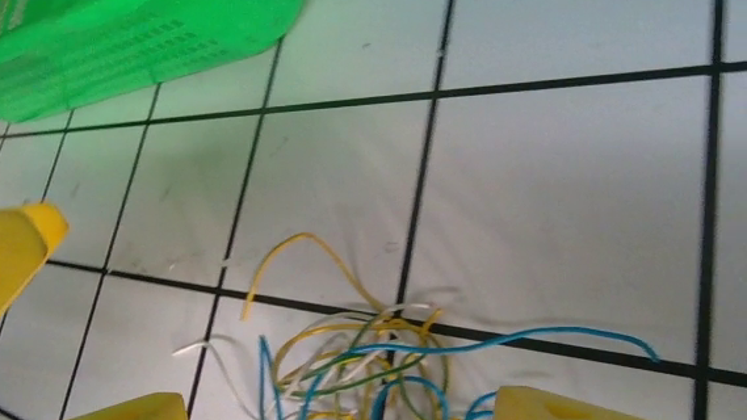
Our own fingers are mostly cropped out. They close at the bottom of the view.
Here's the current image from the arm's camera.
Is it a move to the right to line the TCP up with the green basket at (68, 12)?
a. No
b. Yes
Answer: a
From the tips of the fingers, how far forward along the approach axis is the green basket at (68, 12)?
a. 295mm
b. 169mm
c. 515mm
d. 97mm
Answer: b
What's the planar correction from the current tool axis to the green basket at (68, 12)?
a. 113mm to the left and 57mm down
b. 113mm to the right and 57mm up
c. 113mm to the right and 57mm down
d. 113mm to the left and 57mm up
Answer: d
